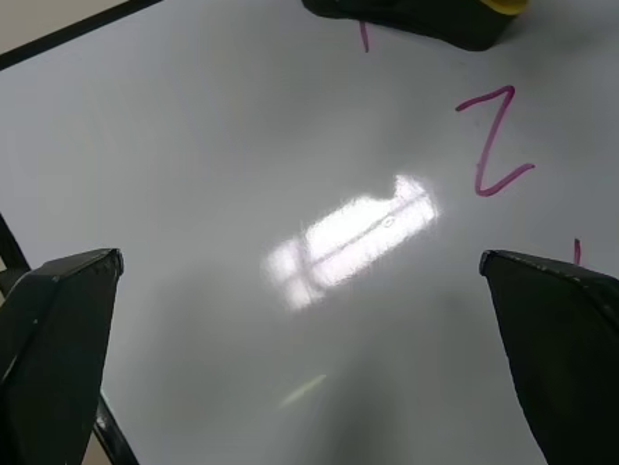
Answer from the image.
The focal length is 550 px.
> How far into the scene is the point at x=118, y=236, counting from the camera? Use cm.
15
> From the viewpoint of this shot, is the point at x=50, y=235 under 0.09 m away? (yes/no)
no
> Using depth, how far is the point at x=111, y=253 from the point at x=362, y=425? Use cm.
8
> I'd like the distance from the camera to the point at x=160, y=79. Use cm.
17
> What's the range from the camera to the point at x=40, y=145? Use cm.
15
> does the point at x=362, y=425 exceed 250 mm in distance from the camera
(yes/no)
no
